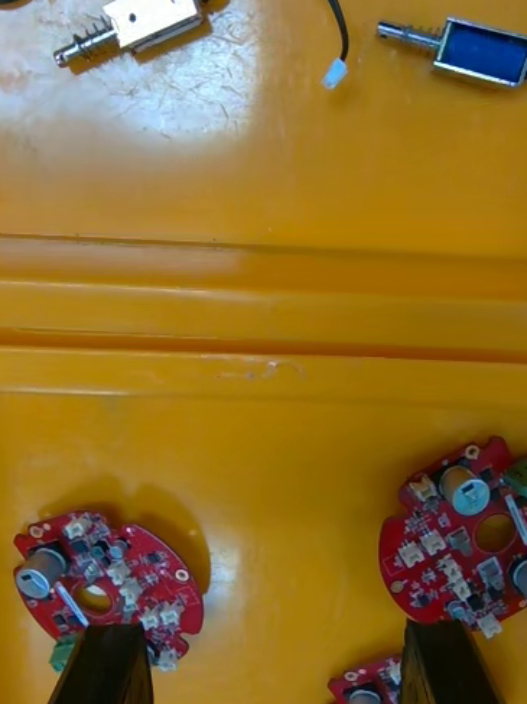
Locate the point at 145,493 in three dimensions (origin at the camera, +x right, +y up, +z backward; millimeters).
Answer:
(-53, -64, -256)

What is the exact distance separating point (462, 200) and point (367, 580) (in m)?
0.176

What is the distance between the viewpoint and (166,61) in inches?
8.13

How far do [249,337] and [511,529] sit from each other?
0.547 ft

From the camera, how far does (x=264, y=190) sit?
218mm

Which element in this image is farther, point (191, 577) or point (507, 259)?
point (191, 577)

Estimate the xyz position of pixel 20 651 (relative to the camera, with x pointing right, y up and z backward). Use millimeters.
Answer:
(-125, -154, -288)

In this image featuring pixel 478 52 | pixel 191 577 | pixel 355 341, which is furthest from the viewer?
pixel 191 577

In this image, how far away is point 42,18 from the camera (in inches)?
8.03

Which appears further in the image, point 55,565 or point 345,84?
point 55,565

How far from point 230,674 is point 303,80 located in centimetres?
27.7

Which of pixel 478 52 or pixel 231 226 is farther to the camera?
pixel 231 226

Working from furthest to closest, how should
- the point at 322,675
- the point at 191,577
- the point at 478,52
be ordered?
the point at 322,675, the point at 191,577, the point at 478,52

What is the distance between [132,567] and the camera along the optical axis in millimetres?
253

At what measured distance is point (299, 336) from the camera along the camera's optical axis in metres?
0.167

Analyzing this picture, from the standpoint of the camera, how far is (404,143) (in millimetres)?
211

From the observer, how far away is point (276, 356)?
0.555ft

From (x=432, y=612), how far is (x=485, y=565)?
32 millimetres

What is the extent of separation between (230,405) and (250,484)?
3.9cm

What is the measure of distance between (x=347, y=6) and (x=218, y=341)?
5.04 inches

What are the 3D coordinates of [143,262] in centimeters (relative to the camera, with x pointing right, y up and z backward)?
(-4.1, 3.0, -19.7)

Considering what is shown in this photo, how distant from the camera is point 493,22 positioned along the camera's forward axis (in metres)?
0.198

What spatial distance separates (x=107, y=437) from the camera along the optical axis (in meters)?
0.249
